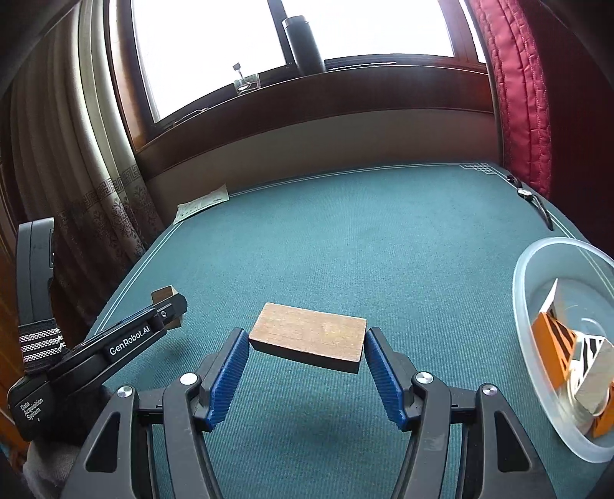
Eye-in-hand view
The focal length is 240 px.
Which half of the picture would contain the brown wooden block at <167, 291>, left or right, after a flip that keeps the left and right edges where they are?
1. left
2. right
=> 1
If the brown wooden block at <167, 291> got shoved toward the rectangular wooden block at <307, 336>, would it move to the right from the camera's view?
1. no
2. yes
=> 2
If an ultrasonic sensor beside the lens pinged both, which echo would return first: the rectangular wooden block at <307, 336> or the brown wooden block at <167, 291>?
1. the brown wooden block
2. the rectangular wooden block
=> 2
